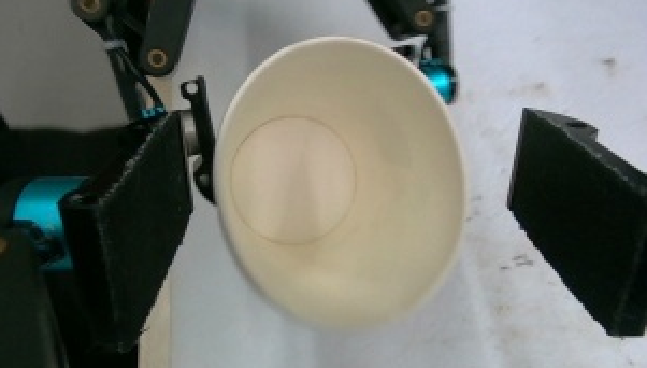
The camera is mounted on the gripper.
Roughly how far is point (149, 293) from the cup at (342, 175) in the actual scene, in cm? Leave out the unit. 8.0
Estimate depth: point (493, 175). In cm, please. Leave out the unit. 24.1
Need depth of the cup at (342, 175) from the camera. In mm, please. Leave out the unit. 153
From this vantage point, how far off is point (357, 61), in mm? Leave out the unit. 126
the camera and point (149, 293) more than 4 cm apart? Yes.
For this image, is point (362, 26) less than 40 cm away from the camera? Yes.
